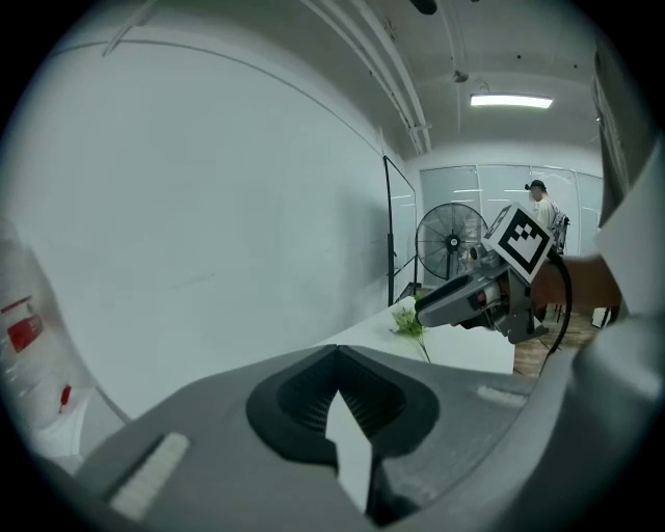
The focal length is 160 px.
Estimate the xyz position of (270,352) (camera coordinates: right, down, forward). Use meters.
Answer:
(-0.314, 0.425, 0.689)

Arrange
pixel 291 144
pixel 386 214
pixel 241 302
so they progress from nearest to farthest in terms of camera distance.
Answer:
pixel 241 302, pixel 291 144, pixel 386 214

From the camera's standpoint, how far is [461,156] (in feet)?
6.491

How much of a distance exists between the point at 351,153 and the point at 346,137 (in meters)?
0.139

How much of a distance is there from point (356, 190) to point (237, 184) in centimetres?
95.9

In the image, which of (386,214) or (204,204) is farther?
(386,214)

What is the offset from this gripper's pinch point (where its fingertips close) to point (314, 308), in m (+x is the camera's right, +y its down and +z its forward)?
(-0.127, 0.194, 0.810)

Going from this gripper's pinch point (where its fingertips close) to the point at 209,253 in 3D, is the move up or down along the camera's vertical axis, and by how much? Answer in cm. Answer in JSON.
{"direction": "up", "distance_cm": 10.4}

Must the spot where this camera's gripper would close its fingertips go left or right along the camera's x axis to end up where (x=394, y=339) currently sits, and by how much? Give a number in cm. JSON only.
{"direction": "right", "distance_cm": 22.4}

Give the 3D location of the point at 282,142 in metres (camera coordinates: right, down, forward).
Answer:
(-0.263, -0.631, 0.649)

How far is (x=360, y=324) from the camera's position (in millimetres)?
678

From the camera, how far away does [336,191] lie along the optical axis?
101.6 cm

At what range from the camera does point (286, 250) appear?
74.5cm

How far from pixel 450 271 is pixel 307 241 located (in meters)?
1.433

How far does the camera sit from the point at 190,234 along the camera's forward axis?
0.416 m

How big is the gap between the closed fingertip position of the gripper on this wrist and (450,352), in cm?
56.0

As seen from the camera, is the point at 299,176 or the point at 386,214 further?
the point at 386,214

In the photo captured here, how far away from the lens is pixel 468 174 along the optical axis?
2006mm

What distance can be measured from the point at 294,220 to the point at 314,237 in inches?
6.31

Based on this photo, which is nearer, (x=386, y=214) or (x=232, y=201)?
(x=232, y=201)

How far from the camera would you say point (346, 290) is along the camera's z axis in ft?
3.864

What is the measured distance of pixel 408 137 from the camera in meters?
2.415

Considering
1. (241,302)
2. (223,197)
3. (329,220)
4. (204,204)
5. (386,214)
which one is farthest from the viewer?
(386,214)

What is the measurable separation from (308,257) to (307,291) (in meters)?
0.193

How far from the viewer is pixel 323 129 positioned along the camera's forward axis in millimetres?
866

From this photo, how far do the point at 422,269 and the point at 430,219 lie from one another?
179.2cm

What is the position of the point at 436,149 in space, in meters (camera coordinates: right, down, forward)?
(1.917, -2.208, 2.194)
